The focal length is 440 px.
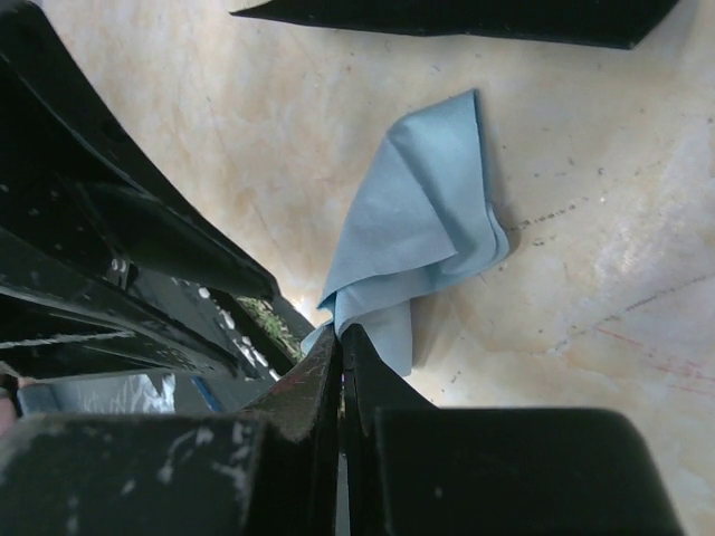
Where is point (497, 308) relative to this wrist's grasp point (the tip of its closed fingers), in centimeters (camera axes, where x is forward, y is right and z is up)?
(0.7, 5.4, 0.7)

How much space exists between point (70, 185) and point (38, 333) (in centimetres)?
5.3

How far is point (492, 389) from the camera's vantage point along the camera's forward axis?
0.16m

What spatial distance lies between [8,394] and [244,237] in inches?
19.83

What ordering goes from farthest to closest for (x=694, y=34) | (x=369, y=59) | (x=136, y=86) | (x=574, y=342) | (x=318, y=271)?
(x=136, y=86), (x=318, y=271), (x=369, y=59), (x=574, y=342), (x=694, y=34)

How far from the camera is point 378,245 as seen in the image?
0.15 metres

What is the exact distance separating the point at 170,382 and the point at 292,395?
10.98 inches

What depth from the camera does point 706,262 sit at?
0.12 metres

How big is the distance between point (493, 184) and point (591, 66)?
0.04 metres

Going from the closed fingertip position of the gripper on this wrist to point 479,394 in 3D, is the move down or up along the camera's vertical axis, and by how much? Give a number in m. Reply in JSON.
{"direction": "down", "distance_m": 0.026}

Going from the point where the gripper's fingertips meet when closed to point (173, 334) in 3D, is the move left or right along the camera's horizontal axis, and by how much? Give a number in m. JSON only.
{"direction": "left", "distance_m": 0.056}

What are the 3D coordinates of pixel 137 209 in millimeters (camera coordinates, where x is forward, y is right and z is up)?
(154, -78, 22)

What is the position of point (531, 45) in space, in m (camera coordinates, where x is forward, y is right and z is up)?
(0.142, 0.057, 0.074)

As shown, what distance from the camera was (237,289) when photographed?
0.18m

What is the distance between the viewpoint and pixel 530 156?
0.474 feet

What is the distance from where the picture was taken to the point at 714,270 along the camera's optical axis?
11.4cm

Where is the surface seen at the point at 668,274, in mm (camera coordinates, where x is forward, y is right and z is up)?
(121, 87, -1)

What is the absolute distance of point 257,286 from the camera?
6.69 inches

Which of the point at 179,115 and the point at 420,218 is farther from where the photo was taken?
the point at 179,115

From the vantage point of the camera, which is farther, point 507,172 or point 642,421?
point 507,172

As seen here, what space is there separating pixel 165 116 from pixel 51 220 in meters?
0.19

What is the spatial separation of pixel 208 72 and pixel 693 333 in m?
0.28

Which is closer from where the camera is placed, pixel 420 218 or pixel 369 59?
pixel 420 218

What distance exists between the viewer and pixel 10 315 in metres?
0.15

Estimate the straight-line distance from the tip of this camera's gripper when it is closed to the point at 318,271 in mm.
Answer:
74

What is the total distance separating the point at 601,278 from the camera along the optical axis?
0.435ft

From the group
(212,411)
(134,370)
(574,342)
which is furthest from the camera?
(212,411)
